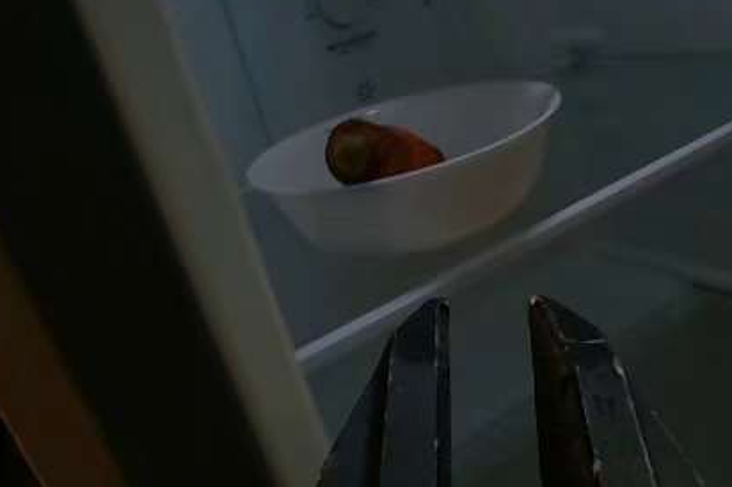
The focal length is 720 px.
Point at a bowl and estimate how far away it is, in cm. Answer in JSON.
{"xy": [427, 219], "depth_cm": 31.9}
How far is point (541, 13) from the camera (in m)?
0.67
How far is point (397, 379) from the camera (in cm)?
8.5
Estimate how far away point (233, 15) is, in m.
0.53
